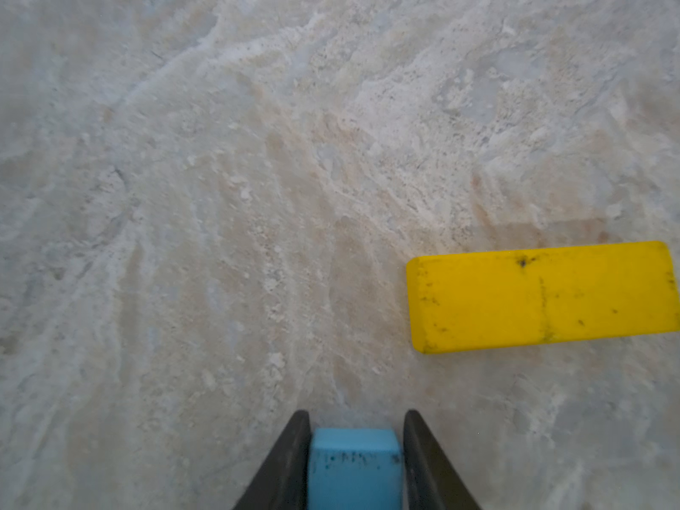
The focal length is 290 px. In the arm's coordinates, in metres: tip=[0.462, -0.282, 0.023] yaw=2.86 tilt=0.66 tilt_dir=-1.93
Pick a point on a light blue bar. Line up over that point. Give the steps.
Light blue bar: pixel (355, 467)
Where the gripper would land: (358, 421)
Error right in the image ~ -0.002 m
Error up in the image ~ -0.007 m
Image right, in the arm's axes = (cos(yaw), sin(yaw)) = (cos(2.86), sin(2.86)) = (-0.961, 0.278)
Image up, in the arm's axes = (-sin(yaw), cos(yaw)) = (-0.278, -0.961)
Move = error right * image right + error up * image up = -0.002 * (-0.961, 0.278) + (-0.007) * (-0.278, -0.961) = (0.004, 0.006) m
Target = tip + move = (0.462, -0.282) + (0.004, 0.006) = (0.466, -0.276) m
Distance to move = sqrt(0.004**2 + 0.006**2) = 0.007 m
Lined up already (within 0.02 m)? 0.007 < 0.02, so yes
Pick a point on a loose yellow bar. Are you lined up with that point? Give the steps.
Loose yellow bar: pixel (545, 295)
Where the gripper would land: (358, 421)
Error right in the image ~ 0.062 m
Error up in the image ~ 0.038 m
Image right, in the arm's axes = (cos(yaw), sin(yaw)) = (cos(2.86), sin(2.86)) = (-0.961, 0.278)
Image up, in the arm's axes = (-sin(yaw), cos(yaw)) = (-0.278, -0.961)
Move = error right * image right + error up * image up = 0.062 * (-0.961, 0.278) + 0.038 * (-0.278, -0.961) = (-0.070, -0.019) m
Target = tip + move = (0.462, -0.282) + (-0.070, -0.019) = (0.392, -0.301) m
Distance to move = sqrt((-0.070)**2 + (-0.019)**2) = 0.073 m
Lined up (within 0.02 m)? 0.073 >= 0.02, so no
